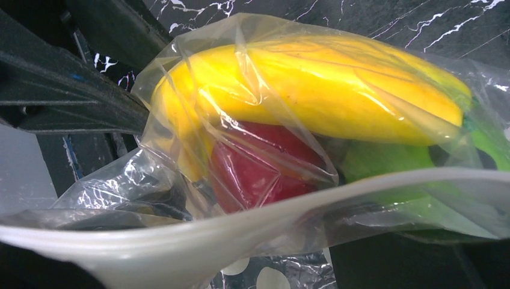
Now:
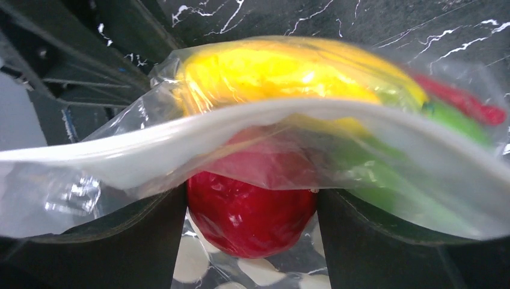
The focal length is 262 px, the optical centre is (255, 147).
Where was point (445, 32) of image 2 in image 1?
[435, 16]
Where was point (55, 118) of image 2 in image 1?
[55, 146]
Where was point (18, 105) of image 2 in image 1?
[22, 137]
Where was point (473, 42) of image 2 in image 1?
[465, 22]
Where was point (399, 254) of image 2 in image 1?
on the gripper
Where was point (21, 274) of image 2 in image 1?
on the gripper
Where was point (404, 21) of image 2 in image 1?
[391, 11]
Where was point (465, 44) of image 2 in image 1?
[457, 26]
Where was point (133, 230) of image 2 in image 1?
on the gripper
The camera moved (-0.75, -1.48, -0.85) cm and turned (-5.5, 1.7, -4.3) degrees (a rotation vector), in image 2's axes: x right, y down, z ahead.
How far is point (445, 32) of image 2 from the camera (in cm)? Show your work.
In image 1: (435, 16)
Lens distortion: small
With the camera's turn undone = (435, 16) rotated by (5.5, -1.7, 4.3) degrees = (443, 0)
Disparity in y = 0 - 32 = -32 px
Pixels from centre = 0 - 147 = -147 px
Depth = (focal length * move down - pixels from centre * move ahead) / disparity = (262 * (-1.48) - (-147) * (-0.85)) / (-32) = (-387.76 - 124.95) / (-32) = -512.71 / (-32) = 16.0 cm
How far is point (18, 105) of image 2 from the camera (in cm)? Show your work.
In image 1: (22, 137)
Lens distortion: small
With the camera's turn undone = (22, 137) rotated by (5.5, -1.7, 4.3) degrees = (7, 93)
Disparity in y = 93 - 105 = -12 px
Pixels from centre = 93 - 147 = -54 px
Depth = (focal length * move down - pixels from centre * move ahead) / disparity = (262 * (-1.48) - (-54) * (-0.85)) / (-12) = (-387.76 - 45.9) / (-12) = -433.66 / (-12) = 36.1 cm
